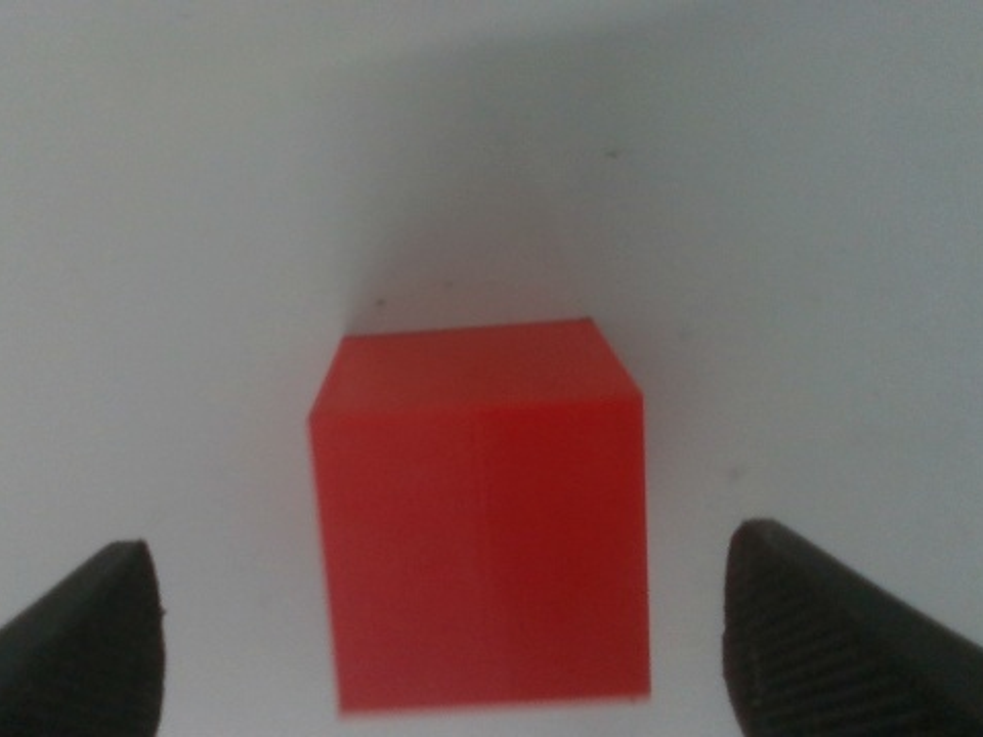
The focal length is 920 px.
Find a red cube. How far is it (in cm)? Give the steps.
Location: (478, 518)
Opposite edges: (320, 524), (644, 507)
Apparent size = sqrt((644 - 320)**2 + (524 - 507)**2) = 324 px
Real size ~ 4.9 cm
Distance from the camera = focal length * real size / apparent size = 920 * 4.9 / 324 = 13.9 cm
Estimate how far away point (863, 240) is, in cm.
17.2
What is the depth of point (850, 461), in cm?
18.2
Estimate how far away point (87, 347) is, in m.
0.180
